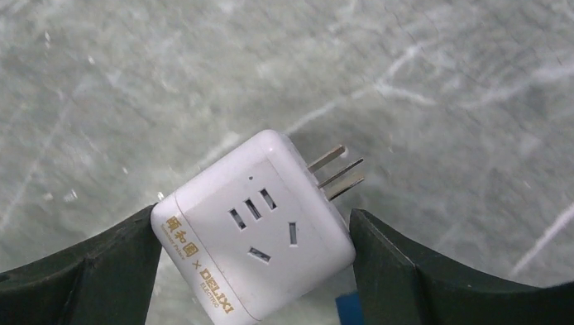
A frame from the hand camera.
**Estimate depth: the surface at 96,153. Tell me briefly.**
The camera is 7.2 inches from the surface at 96,153.

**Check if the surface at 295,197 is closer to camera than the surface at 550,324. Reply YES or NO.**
NO.

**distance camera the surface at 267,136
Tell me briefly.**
It's roughly 4.8 inches from the lens.

